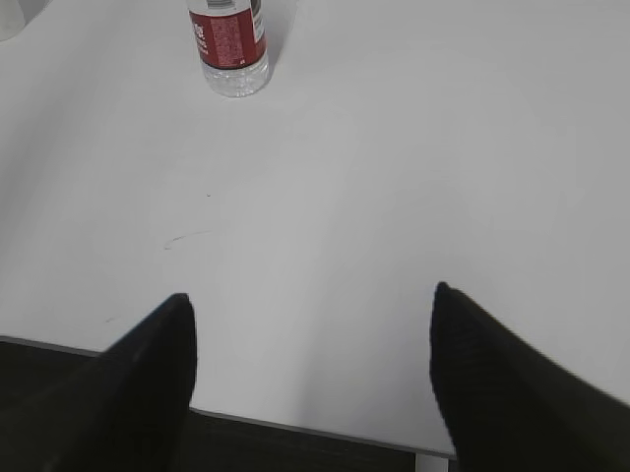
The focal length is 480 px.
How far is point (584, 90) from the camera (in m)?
0.46
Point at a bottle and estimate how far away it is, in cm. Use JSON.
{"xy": [228, 29], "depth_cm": 40.0}
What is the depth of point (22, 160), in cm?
41.7
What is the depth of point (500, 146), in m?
0.42
